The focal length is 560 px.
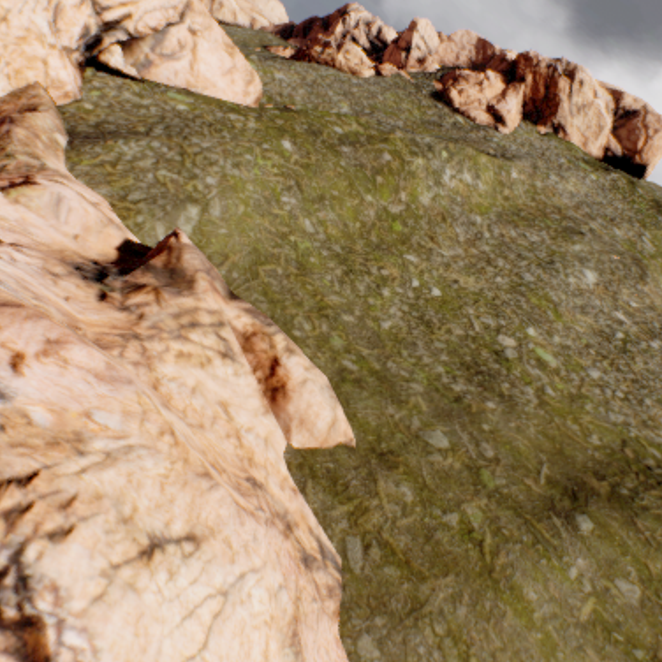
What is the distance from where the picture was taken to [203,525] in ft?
35.6

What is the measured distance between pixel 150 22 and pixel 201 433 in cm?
3341

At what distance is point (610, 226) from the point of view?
59767mm

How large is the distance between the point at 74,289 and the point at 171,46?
94.9 feet

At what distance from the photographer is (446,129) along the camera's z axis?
68963mm

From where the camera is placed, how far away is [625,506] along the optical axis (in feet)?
79.0

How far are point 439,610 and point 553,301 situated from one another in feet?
99.1

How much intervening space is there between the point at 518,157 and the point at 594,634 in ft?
193

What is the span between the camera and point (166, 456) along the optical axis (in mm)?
11289

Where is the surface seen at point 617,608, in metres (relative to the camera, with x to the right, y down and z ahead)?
(9.95, 9.44, 19.34)

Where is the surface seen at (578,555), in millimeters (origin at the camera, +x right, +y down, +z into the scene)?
(9229, 8169, 20688)

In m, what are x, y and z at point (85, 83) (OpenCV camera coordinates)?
(-14.91, -15.46, 35.36)

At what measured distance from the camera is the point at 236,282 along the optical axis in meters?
28.6

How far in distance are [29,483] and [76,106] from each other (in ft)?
101

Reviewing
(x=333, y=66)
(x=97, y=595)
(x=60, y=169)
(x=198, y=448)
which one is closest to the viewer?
(x=97, y=595)

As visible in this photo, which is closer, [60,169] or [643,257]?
[60,169]

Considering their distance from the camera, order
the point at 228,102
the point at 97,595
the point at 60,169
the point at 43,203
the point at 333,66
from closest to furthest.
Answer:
1. the point at 97,595
2. the point at 43,203
3. the point at 60,169
4. the point at 228,102
5. the point at 333,66

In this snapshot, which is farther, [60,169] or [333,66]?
[333,66]

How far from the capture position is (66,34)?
33.8 meters

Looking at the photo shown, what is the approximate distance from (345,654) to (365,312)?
63.6 feet

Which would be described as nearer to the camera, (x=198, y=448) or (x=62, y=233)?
(x=198, y=448)

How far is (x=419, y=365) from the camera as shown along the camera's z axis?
96.6ft

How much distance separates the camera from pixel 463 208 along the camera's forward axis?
47.1 meters
